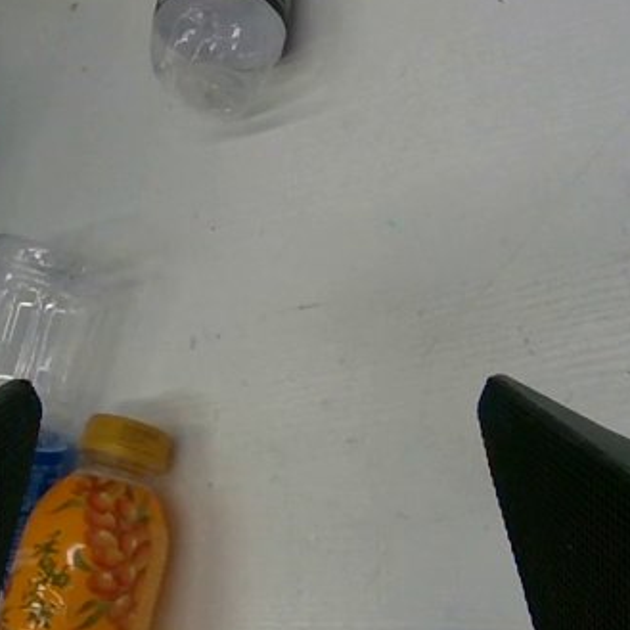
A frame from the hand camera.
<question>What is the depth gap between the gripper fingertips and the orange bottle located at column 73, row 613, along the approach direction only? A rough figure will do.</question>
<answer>8 mm.</answer>
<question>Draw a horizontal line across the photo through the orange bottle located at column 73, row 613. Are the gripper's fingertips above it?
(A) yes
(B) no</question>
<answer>(A) yes</answer>
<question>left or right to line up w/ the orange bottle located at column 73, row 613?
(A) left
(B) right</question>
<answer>(A) left</answer>
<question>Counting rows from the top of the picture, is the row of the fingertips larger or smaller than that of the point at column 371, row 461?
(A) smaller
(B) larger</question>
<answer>(A) smaller</answer>
